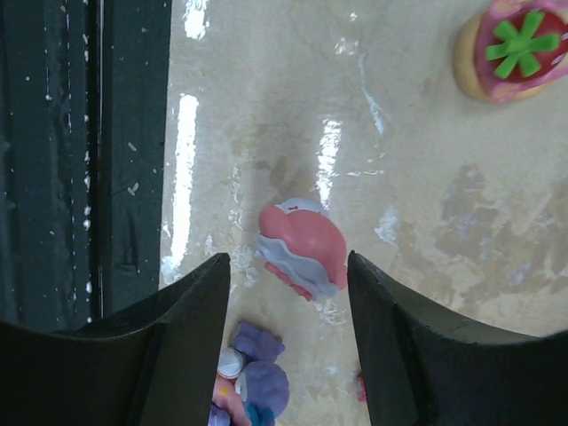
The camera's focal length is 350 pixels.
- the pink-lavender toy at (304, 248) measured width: 1.5 inches
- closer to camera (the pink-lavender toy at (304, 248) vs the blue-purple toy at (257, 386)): The pink-lavender toy
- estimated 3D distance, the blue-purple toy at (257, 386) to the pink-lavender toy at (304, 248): 3.5 inches
